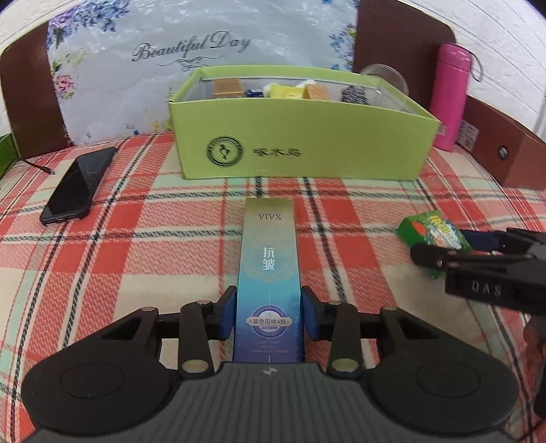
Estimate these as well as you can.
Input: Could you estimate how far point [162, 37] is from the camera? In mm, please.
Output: Roughly 253 millimeters from the viewpoint.
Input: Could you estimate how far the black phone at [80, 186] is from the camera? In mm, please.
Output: Roughly 233 millimeters from the viewpoint.
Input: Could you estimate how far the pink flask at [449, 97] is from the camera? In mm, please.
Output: Roughly 297 millimeters from the viewpoint.
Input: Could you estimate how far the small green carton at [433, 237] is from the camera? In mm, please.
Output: Roughly 187 millimeters from the viewpoint.
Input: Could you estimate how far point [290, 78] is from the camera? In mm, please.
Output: Roughly 312 millimeters from the viewpoint.
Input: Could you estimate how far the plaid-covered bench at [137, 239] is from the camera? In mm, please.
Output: Roughly 195 millimeters from the viewpoint.
